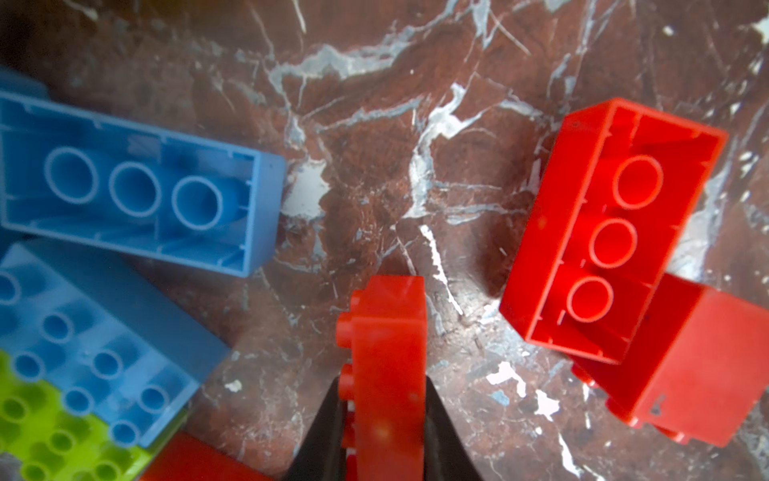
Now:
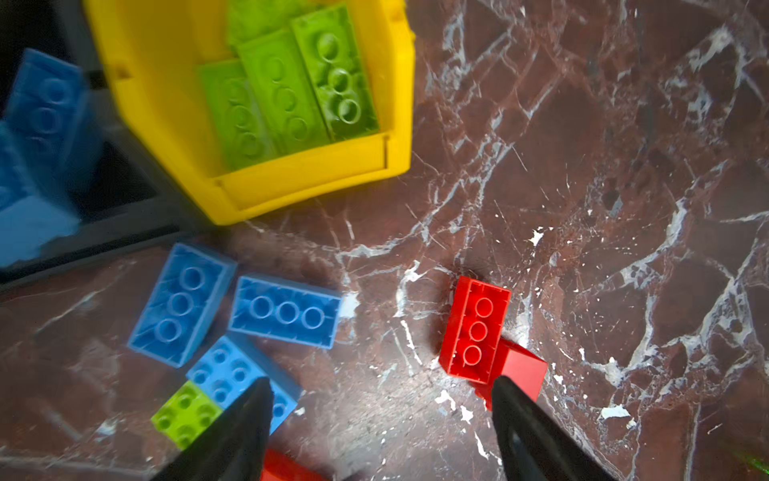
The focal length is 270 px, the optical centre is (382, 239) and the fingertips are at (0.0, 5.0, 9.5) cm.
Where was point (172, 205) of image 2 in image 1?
out of view
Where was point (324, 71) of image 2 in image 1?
out of view
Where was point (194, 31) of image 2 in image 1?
out of view
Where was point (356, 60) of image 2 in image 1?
out of view
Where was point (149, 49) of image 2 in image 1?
out of view
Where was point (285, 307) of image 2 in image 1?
[128, 176]
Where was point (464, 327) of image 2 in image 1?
[577, 235]
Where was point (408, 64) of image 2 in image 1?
out of view
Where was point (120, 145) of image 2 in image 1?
out of view
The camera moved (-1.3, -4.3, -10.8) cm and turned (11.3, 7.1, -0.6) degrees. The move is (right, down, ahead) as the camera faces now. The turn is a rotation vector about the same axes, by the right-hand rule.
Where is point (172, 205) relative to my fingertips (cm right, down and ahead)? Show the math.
In image 1: out of view, so can't triangulate
Estimated depth: about 13.8 cm
Right of the camera: about -10.8 cm
Down from the camera: about -1.6 cm
Offset = (right, down, depth) - fingertips = (-10.8, -1.6, 13.8) - (0.0, 5.0, 9.5) = (-10.8, -6.6, 4.3) cm
Between the fingers? no
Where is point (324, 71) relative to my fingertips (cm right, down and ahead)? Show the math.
In image 1: out of view, so can't triangulate
Estimated depth: about 15.8 cm
Right of the camera: about -3.4 cm
Down from the camera: about -9.2 cm
Offset = (right, down, depth) - fingertips = (-3.4, -9.2, 15.8) - (0.0, 5.0, 9.5) = (-3.4, -14.2, 6.3) cm
Between the fingers? no
